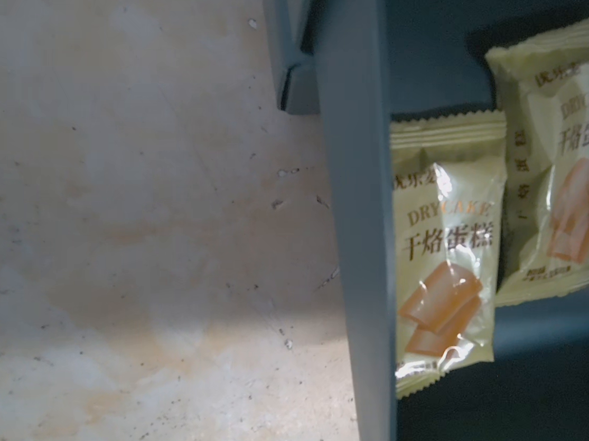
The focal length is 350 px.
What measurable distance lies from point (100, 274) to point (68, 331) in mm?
26

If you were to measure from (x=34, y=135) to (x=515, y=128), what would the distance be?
0.190 meters

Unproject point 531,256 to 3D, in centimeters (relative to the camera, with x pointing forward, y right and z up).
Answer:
(10.8, 8.2, -1.1)

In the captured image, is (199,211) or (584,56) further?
(199,211)

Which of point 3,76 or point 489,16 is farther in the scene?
point 3,76

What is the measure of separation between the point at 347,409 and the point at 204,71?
0.563 feet

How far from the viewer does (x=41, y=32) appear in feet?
0.579

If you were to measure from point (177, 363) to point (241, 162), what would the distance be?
3.68 inches

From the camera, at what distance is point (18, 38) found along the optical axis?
176 mm

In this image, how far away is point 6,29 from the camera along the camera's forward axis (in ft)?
0.576

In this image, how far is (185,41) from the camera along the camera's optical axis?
0.592ft

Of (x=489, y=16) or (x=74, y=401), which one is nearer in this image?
(x=489, y=16)

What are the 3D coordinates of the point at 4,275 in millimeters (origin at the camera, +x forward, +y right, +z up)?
(173, -116, -23)

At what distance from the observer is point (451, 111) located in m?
0.126

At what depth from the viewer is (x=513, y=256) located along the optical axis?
0.372 feet

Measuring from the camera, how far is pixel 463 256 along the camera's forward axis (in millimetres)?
106

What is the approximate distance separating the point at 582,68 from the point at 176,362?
0.198 m

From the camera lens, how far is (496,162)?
0.351ft

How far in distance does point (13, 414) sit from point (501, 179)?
0.215 meters

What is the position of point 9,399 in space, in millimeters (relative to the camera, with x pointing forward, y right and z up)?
(172, -117, -72)

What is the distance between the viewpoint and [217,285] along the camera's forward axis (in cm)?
17.8
